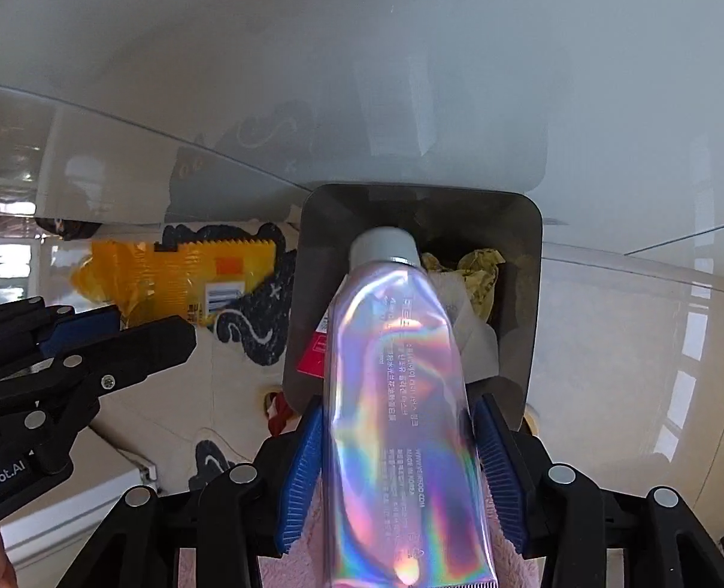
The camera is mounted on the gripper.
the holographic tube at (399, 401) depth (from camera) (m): 0.109
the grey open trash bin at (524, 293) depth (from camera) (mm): 271
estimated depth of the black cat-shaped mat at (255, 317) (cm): 80.5
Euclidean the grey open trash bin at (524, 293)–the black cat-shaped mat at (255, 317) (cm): 65.1
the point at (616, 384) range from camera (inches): 20.7
